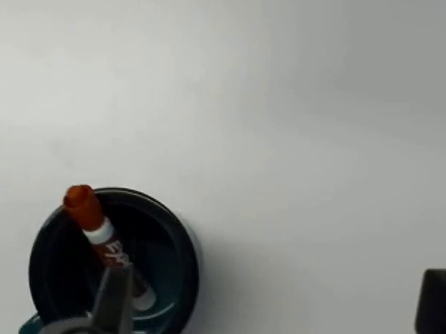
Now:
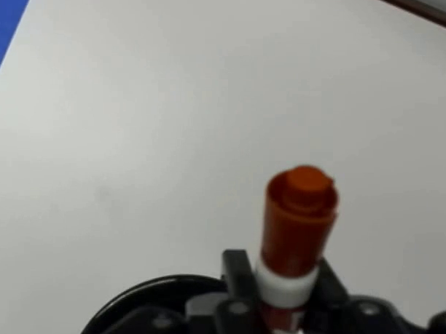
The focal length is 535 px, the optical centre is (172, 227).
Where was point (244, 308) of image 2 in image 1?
on the gripper
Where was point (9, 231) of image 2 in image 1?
[1, 195]
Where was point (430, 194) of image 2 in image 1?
[320, 59]
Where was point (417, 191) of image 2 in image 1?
[307, 60]
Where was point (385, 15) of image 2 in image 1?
out of view
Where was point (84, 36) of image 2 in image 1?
[9, 35]
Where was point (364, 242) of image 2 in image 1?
[270, 118]
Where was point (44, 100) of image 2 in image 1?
out of view
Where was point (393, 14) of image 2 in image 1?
out of view
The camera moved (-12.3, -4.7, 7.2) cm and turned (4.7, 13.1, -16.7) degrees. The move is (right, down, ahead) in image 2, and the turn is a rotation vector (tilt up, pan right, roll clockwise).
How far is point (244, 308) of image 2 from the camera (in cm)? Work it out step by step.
Same point in image 1: it moves with the camera, so can't triangulate
Depth by eye ≈ 12.7 cm
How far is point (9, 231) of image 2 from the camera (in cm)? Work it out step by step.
Same point in image 1: (1, 195)
Lens distortion: small
Without the rotation = (1, 195) rotated by (-4.7, -13.1, 16.7) degrees = (-132, 166)
Shift in x = -132 - 9 = -141 px
Pixels from centre = -132 - 172 = -304 px
Depth = (focal length × move right - pixels from centre × move ahead) / shift = (535 × (-12.3) - (-304) × 7.2) / (-141) = (-6580.5 - (-2188.8)) / (-141) = -4391.7 / (-141) = 31.1 cm
